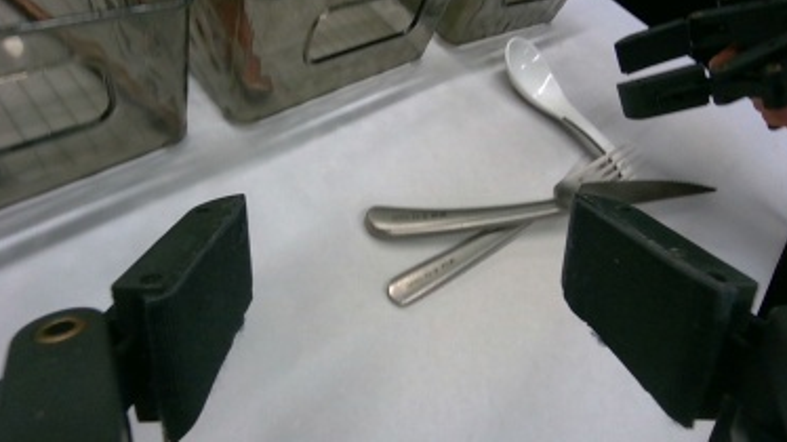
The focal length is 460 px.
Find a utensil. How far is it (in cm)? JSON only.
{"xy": [531, 78], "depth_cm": 32.6}
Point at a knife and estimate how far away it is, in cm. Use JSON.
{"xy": [392, 222], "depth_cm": 21.9}
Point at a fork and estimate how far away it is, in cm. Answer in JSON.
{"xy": [413, 283], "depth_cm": 20.7}
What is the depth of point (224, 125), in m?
0.23
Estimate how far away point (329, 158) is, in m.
0.24
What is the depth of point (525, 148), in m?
0.29
